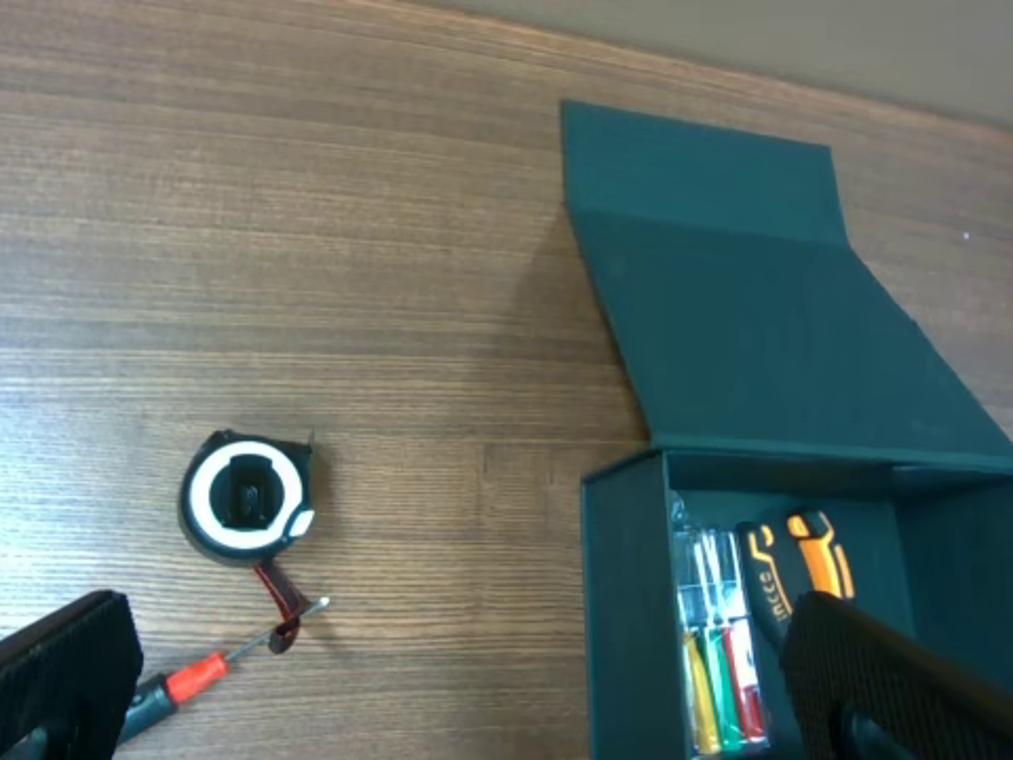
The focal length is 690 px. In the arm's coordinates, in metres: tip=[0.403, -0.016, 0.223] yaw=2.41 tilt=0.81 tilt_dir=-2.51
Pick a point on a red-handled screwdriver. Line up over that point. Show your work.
Red-handled screwdriver: pixel (165, 689)
Going straight down, the gripper lands at: (350, 616)
Error right in the picture: about -0.073 m
Error up in the picture: about -0.029 m
Picture right, in the arm's axes = (cos(yaw), sin(yaw)) = (cos(2.41), sin(2.41)) = (-0.744, 0.668)
Picture up, in the arm's axes = (-sin(yaw), cos(yaw)) = (-0.668, -0.744)
Move = error right * picture right + error up * picture up = -0.073 * (-0.744, 0.668) + (-0.029) * (-0.668, -0.744) = (0.074, -0.027) m
Goal = tip + move = (0.403, -0.016) + (0.074, -0.027) = (0.477, -0.043) m
Length of the move = sqrt(0.074^2 + (-0.027)^2) = 0.079 m
Lined up to begin with (within 0.02 m)? 0.079 >= 0.02, so no
